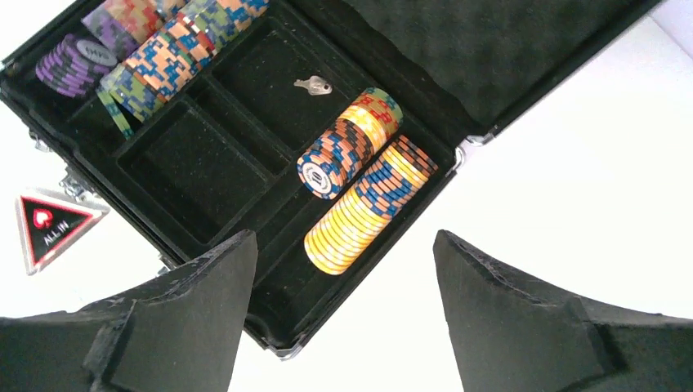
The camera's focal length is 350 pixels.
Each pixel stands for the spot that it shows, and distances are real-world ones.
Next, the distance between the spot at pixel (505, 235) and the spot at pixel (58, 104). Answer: 36.9 cm
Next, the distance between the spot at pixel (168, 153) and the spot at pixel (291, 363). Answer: 19.5 cm
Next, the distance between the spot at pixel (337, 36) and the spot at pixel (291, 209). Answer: 14.0 cm
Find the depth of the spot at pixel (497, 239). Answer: 30.3 cm
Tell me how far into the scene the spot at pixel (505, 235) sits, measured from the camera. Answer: 30.4 cm
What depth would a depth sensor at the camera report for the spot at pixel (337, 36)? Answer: 27.3 cm
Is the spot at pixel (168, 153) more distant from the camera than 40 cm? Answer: no
